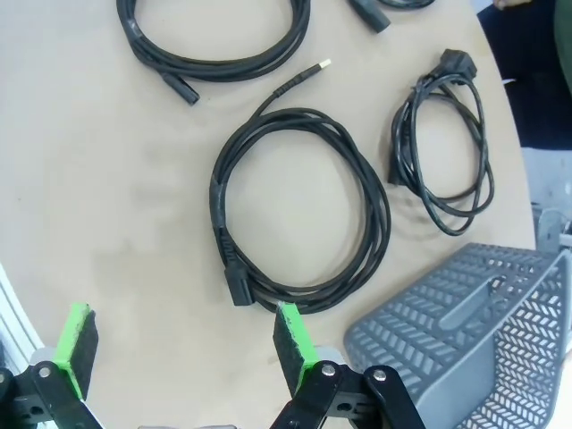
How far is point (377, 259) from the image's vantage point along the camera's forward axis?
237mm

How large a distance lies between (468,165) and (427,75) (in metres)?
0.08

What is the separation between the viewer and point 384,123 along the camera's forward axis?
24.5 cm

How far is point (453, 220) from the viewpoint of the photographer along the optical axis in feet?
0.79

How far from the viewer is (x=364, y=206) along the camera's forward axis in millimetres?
255

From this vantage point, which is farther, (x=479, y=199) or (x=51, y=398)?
(x=479, y=199)

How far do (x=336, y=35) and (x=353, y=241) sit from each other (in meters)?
0.18

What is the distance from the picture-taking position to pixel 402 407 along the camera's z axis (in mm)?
79

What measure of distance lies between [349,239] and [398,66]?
152mm

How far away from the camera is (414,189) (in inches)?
9.10

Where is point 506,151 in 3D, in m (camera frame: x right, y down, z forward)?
(0.193, -0.063, 0.228)

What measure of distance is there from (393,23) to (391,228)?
0.591 feet

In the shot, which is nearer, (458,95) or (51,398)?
(51,398)

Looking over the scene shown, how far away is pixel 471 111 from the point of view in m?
0.23

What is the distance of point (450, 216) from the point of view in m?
0.24

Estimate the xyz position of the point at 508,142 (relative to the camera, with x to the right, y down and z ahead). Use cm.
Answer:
(19.6, -7.1, 22.7)

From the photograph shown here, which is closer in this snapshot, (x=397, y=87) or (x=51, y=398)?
(x=51, y=398)

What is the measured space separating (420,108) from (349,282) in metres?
0.15

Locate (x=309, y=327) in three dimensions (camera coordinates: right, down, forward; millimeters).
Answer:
(24, 86, 264)

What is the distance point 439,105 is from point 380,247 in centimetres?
12.9

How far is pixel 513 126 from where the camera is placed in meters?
0.23
